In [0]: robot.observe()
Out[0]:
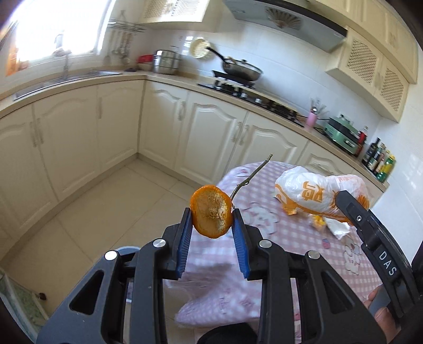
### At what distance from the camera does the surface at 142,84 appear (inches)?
40.8 in

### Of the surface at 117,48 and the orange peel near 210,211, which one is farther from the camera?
the surface at 117,48

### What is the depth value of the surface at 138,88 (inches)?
40.9 in

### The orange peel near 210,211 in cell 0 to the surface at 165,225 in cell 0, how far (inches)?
39.5 in

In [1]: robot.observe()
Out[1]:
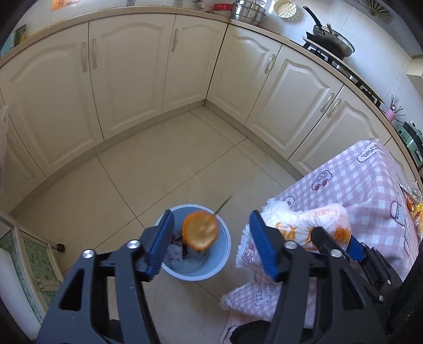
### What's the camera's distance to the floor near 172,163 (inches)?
36.6 in

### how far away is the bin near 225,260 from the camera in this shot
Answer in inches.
17.7 in

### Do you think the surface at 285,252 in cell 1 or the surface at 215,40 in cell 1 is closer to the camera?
the surface at 285,252 in cell 1

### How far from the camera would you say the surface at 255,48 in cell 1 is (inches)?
30.6 in

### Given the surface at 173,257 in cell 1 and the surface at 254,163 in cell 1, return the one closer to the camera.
the surface at 173,257 in cell 1

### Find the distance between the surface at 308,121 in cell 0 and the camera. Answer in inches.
45.4 in

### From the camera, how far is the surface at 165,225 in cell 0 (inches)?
40.0 in

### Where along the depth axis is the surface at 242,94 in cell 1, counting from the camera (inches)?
41.7 in

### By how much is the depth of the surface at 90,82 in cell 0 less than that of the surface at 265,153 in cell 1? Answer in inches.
22.3 in

